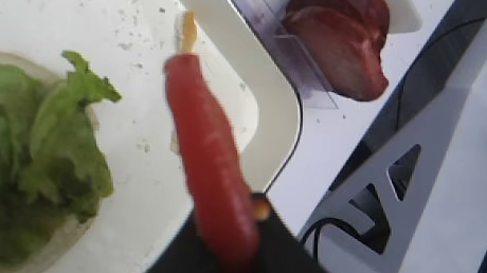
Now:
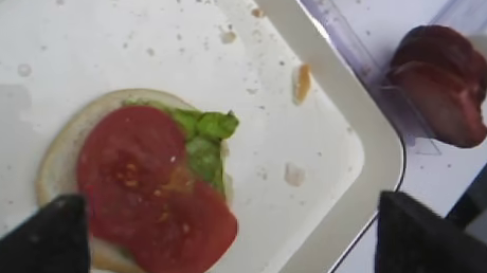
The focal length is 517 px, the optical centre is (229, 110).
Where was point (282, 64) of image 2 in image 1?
[162, 10]
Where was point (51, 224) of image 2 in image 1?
on the gripper
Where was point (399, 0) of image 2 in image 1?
out of view
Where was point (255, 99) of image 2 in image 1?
[130, 56]
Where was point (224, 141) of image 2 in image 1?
[92, 111]
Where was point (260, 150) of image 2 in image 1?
[140, 116]
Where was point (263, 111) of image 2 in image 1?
[141, 69]
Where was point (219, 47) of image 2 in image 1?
out of view
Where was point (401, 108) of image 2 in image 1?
[299, 59]
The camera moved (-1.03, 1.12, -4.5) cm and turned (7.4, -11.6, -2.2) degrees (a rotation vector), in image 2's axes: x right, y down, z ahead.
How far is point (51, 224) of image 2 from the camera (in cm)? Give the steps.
In image 1: it moves with the camera, so can't triangulate
Depth by eye ≈ 9.9 cm
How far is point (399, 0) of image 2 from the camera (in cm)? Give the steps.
In image 1: out of view, so can't triangulate
Depth by eye ≈ 32.7 cm
